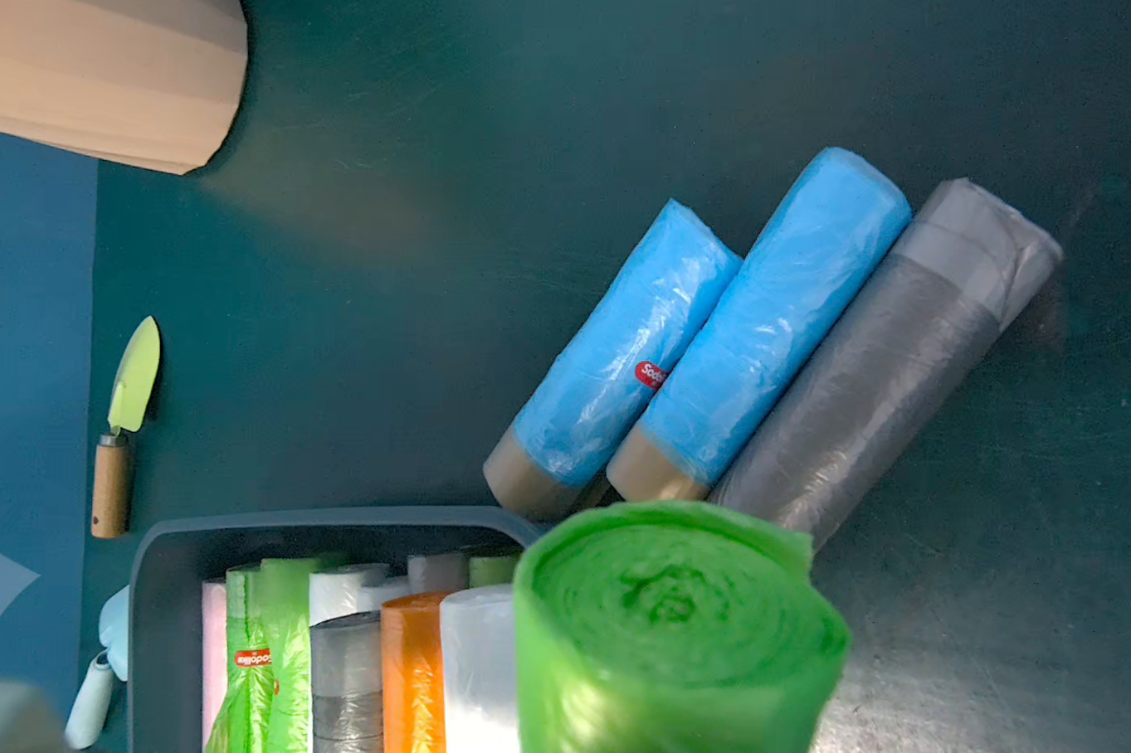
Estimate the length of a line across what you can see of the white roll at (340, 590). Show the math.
True size ≈ 4.9 cm
Edges: (309, 600), (386, 577)
Size in pixels = √((386 - 309)² + (600 - 577)²) = 80 px
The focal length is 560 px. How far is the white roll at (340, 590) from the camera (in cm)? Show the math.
Distance = focal length × true size / size in pixels = 560 × 4.9 / 80 = 34.3 cm
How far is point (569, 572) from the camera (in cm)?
7.7
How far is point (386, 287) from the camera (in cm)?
36.7
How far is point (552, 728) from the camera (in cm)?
6.8
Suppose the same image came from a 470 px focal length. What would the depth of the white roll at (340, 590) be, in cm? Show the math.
Distance = focal length × true size / size in pixels = 470 × 4.9 / 80 = 28.8 cm
